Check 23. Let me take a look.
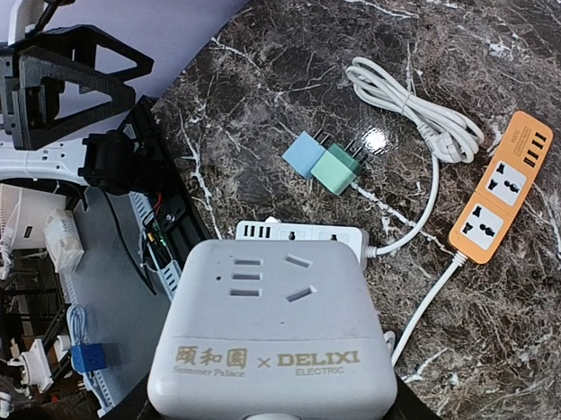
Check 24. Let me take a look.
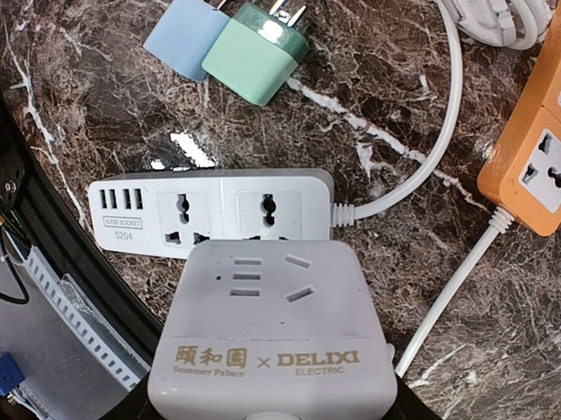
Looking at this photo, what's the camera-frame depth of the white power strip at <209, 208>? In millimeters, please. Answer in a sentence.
Looking through the camera, the white power strip at <209, 208> is about 163 mm away.
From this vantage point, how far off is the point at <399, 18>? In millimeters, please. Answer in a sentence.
From the look of it, the point at <399, 18> is 143 mm from the camera.
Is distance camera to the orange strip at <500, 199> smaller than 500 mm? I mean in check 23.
yes
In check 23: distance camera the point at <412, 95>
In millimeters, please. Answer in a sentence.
From the look of it, the point at <412, 95> is 297 mm from the camera.
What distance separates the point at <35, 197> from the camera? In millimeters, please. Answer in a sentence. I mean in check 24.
The picture puts the point at <35, 197> at a depth of 237 mm.
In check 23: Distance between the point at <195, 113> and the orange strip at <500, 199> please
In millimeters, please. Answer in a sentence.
The real-world distance between the point at <195, 113> and the orange strip at <500, 199> is approximately 462 mm.
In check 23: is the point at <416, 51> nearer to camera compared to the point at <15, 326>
yes
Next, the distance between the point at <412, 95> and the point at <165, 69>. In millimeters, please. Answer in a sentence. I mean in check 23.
Going straight from the point at <412, 95> to the point at <165, 69> covers 492 mm.
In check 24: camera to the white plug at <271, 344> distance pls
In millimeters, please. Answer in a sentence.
The z-distance from the camera to the white plug at <271, 344> is 63 mm.
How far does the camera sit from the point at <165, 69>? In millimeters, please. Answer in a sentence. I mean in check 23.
Relative to the camera, the point at <165, 69> sits at a depth of 563 mm.
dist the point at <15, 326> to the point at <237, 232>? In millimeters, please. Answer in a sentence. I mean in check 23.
Taking depth into account, the point at <15, 326> and the point at <237, 232> are 2837 mm apart.
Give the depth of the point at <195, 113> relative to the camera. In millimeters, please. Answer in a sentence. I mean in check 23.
The distance from the camera to the point at <195, 113> comes out to 495 mm.
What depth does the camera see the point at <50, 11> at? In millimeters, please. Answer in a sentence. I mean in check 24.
Relative to the camera, the point at <50, 11> sits at a depth of 187 mm.
